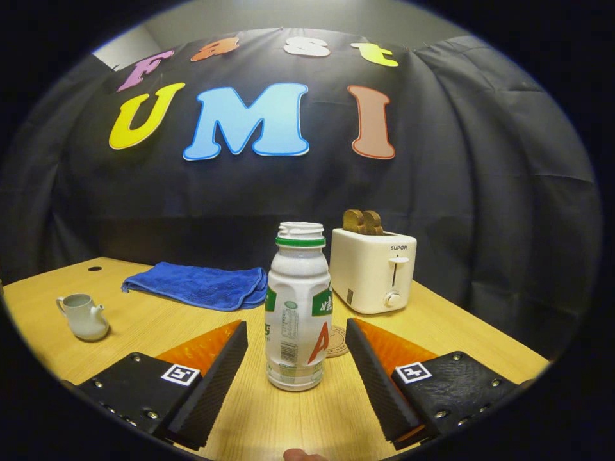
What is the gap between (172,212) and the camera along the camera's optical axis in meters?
0.502

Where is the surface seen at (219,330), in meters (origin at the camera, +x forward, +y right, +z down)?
(0.115, -0.060, 0.078)

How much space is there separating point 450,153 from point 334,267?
664 mm

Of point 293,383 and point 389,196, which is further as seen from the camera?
point 389,196

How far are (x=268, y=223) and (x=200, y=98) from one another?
20.84 inches

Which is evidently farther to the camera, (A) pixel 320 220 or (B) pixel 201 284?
(A) pixel 320 220

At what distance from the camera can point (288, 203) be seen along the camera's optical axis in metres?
0.543

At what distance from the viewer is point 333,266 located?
480mm

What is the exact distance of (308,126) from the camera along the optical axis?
52.1cm

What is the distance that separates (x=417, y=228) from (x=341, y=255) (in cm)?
34.4

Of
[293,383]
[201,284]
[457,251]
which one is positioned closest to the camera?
[293,383]

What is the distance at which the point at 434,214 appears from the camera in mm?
593

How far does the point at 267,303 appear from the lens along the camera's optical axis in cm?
15.0

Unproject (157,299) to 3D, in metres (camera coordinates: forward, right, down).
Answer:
(0.327, -0.322, 0.170)

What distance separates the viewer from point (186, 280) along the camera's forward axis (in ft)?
1.274

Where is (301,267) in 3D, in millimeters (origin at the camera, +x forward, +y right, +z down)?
(144, -4, 30)

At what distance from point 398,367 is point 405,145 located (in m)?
0.719

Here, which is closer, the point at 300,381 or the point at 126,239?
the point at 300,381

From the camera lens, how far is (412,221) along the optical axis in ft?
1.993

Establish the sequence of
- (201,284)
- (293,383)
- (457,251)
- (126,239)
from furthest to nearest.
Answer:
(457,251), (126,239), (201,284), (293,383)

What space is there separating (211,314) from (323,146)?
0.547 metres

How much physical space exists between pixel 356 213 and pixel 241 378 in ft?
1.302

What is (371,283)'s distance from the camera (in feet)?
1.113
